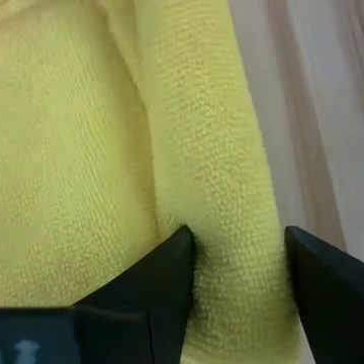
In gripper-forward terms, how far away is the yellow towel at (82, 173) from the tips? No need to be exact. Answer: 2 cm.
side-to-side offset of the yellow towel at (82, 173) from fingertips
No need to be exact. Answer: Left 6 cm.
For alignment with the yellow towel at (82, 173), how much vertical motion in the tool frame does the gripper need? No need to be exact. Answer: Up 2 cm.
